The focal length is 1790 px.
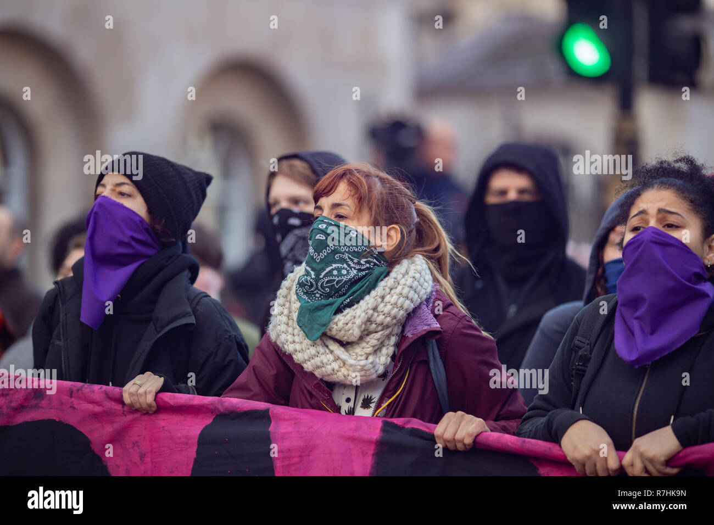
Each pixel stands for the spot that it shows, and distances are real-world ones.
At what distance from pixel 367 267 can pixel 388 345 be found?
0.96 feet

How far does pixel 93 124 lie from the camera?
25250 mm

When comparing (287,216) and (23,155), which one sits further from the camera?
(23,155)

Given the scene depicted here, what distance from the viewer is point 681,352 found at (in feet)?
18.2

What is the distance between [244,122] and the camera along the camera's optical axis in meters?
30.6

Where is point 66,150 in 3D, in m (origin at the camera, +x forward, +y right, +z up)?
(25.06, -4.06, 1.57)

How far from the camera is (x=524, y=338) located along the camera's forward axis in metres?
8.61

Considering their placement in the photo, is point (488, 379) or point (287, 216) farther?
point (287, 216)

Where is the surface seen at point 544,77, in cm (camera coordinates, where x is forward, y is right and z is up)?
(5481, 572, 566)

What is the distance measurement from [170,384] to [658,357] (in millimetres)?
2098

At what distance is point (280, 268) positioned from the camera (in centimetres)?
940

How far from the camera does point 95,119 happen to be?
25156mm

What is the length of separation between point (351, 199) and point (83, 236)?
158 inches

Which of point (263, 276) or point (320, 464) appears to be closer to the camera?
point (320, 464)

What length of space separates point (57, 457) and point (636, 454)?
2688 mm

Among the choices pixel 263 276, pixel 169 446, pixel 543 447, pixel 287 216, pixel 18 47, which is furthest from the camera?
pixel 18 47

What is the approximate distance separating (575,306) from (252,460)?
1993 mm

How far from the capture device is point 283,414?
6.39m

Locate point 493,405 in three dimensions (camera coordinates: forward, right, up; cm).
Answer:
(625, 48, -50)

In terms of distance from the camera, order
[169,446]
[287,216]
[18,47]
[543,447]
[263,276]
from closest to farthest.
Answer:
1. [543,447]
2. [169,446]
3. [287,216]
4. [263,276]
5. [18,47]

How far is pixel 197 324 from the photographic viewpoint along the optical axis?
7.28m

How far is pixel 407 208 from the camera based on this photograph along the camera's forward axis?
6801 millimetres

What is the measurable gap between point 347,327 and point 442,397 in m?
0.42
